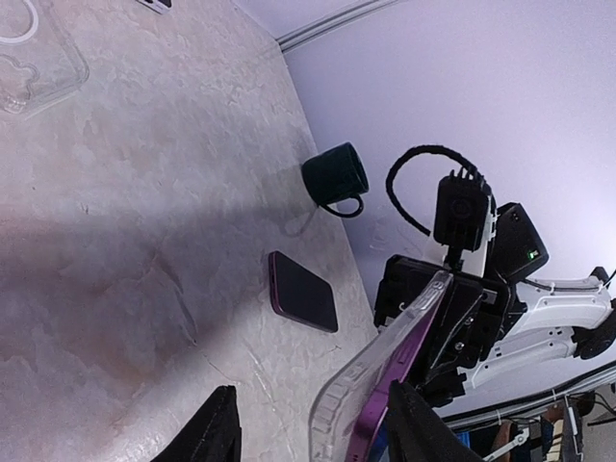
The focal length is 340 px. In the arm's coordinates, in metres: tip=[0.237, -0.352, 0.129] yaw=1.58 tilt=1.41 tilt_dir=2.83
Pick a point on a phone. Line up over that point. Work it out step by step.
Phone: pixel (302, 297)
Spot straight below the gripper: (101, 411)
Gap right in the picture ≈ 0.196 m
Gap up in the picture ≈ 0.182 m
Picture right, in the arm's axes = (cos(yaw), sin(yaw)) = (cos(1.58), sin(1.58)) = (-0.009, 1.000)
Picture up, in the arm's axes = (-sin(yaw), cos(yaw)) = (-1.000, -0.009)
Move = gap right × picture right + gap up × picture up = 0.196 × (-0.009, 1.000) + 0.182 × (-1.000, -0.009) = (-0.184, 0.194) m
Target = tip + move = (0.237, -0.352) + (-0.184, 0.194) = (0.053, -0.158) m
Distance to move = √((-0.184)² + 0.194²) = 0.267 m
Lined up already (within 0.02 m)? 0.267 ≥ 0.02, so no
